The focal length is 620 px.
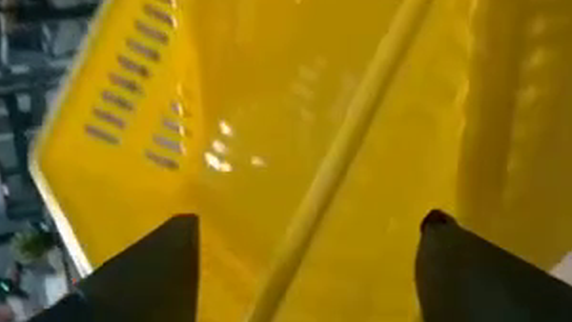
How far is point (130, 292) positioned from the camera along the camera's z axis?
0.073 metres

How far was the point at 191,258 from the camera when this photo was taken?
0.093 m

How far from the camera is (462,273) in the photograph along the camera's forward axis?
0.085 m

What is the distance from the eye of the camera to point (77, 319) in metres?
0.066

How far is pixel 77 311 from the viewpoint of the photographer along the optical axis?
0.223 feet

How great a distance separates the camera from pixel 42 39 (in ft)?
12.485

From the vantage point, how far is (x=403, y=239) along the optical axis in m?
0.140

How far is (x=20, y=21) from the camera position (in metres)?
3.359
